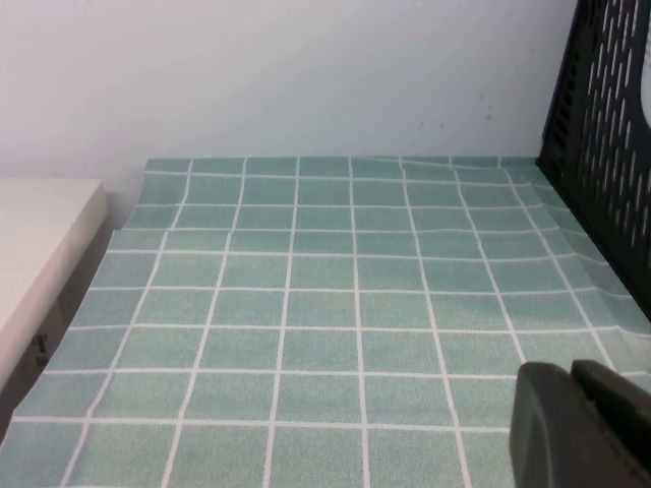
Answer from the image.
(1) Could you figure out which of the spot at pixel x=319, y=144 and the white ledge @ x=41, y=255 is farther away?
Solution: The spot at pixel x=319, y=144.
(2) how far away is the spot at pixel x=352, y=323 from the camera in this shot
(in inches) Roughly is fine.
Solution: 16 inches.
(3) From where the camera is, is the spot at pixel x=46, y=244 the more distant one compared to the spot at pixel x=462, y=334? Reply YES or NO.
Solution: YES.
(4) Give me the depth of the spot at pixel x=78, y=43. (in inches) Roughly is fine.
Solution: 21 inches.
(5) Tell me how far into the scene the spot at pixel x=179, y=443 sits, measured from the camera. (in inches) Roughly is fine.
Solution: 13 inches.
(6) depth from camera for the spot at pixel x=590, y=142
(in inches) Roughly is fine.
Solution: 20 inches.
